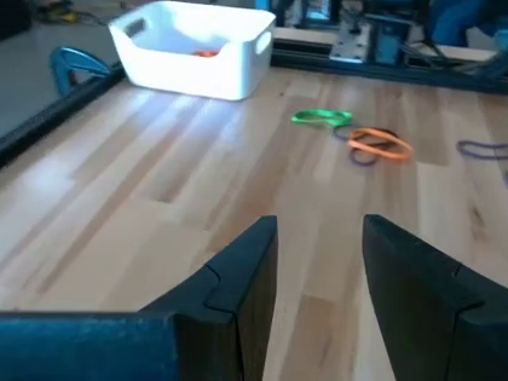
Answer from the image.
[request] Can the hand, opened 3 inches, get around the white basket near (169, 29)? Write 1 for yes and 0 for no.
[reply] 0
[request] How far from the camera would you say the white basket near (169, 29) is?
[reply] around 61.3 centimeters
